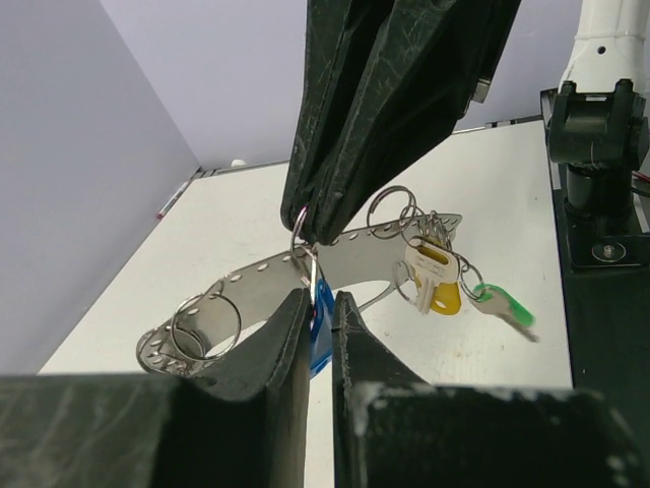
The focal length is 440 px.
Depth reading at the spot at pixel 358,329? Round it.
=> Maybe 10 cm.
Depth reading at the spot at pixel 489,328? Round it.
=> Maybe 43 cm.
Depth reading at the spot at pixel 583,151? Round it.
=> Maybe 41 cm.
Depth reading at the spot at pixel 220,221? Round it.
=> Maybe 80 cm.
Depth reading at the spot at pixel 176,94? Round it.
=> Maybe 94 cm.
